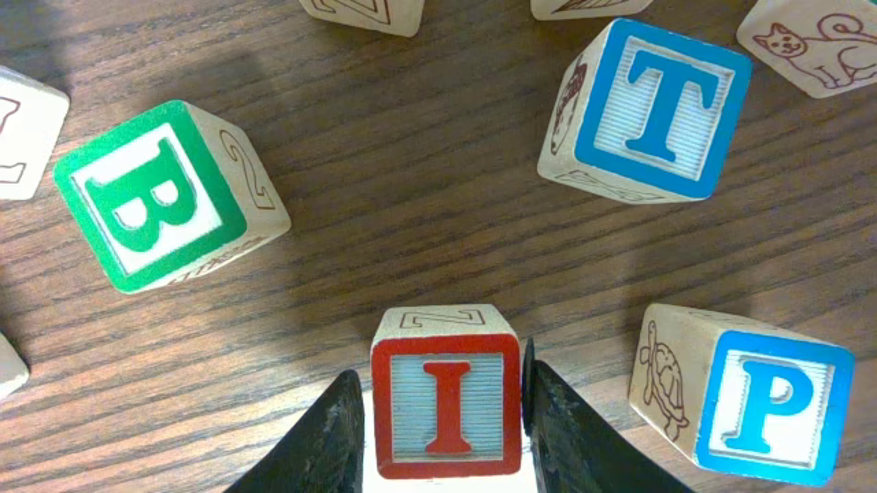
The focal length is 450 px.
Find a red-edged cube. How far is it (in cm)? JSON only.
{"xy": [446, 348], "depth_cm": 8.7}
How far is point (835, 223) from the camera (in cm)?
11.9
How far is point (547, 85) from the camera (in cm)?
11.6
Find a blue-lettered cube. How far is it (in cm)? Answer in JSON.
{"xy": [742, 384], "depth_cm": 9.0}
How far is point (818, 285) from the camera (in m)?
0.120
